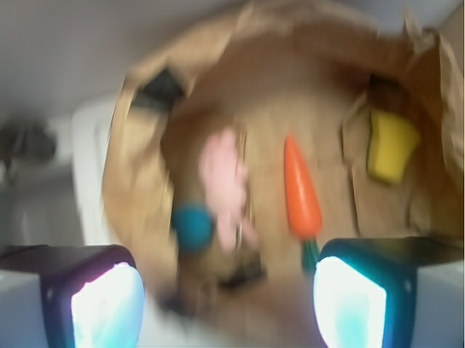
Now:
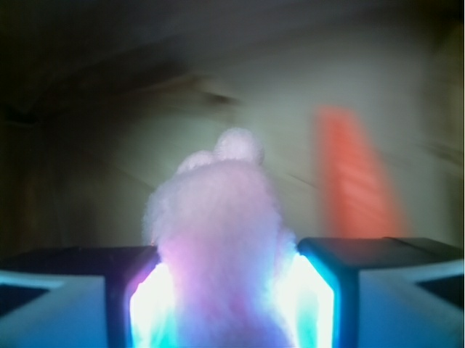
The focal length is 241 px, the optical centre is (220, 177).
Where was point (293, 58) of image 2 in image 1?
[276, 101]
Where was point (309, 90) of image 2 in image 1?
[282, 118]
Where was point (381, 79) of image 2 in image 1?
[319, 116]
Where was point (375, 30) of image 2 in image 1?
[320, 91]
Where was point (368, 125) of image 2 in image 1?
[309, 138]
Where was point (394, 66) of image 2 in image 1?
[327, 110]
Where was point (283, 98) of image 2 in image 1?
[270, 121]
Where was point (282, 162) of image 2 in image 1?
[266, 151]
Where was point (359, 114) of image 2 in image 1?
[305, 133]
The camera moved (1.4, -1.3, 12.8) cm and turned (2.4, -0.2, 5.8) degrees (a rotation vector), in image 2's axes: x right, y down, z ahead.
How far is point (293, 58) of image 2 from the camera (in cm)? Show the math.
Same point in image 1: (276, 101)
Lens distortion: small
With the camera's turn undone = (276, 101) rotated by (-2.4, 0.2, -5.8) degrees = (269, 107)
Disparity in y = 107 − 58 = 49 px
Pixels from centre = 107 − 177 = -70 px
Depth = (focal length × move down − pixels from centre × move ahead) ÷ disparity = (241 × (-1.3) − (-70) × 12.8) ÷ 49 = (-313.3 − (-896)) ÷ 49 = 582.7 ÷ 49 = 11.9 cm
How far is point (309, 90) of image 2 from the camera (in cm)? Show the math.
Same point in image 1: (282, 118)
Lens distortion: small
With the camera's turn undone = (282, 118) rotated by (-2.4, 0.2, -5.8) degrees = (277, 123)
Disparity in y = 123 − 90 = 33 px
Pixels from centre = 123 − 177 = -54 px
Depth = (focal length × move down − pixels from centre × move ahead) ÷ disparity = (241 × (-1.3) − (-54) × 12.8) ÷ 33 = (-313.3 − (-691.2)) ÷ 33 = 377.9 ÷ 33 = 11.5 cm
